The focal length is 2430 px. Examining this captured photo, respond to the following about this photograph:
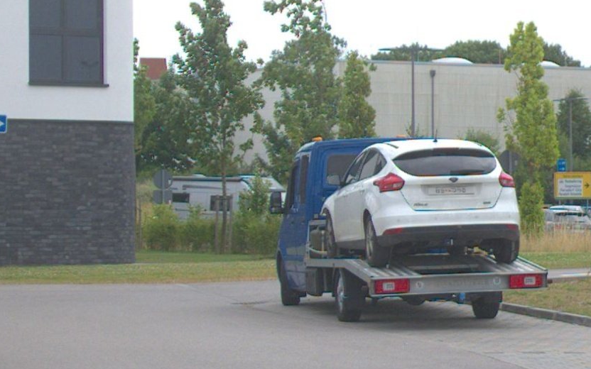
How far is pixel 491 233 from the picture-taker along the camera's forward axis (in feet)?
90.8

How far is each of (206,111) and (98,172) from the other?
9.90 m

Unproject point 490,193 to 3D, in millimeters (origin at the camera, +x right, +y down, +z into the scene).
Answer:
(2220, 104, 27663)

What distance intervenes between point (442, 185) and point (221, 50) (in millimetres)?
31590

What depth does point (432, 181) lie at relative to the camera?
27652mm

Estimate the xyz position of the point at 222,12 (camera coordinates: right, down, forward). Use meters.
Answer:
(-1.78, -4.18, 59.72)

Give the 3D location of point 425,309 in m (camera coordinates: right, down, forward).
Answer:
(1.47, 1.41, 27.46)

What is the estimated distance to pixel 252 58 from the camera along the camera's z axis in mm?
58847

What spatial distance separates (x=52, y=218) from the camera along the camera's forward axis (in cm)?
4846

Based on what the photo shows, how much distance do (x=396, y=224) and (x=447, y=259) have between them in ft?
3.82

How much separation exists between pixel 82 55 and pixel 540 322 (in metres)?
22.4

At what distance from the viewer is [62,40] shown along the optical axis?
49186mm

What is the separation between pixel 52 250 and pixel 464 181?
71.9 feet

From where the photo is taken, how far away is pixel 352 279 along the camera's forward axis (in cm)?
3065

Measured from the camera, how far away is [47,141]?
4841cm

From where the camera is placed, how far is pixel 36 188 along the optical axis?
1903 inches

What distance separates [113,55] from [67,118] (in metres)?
1.82

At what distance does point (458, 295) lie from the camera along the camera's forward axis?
90.4 ft
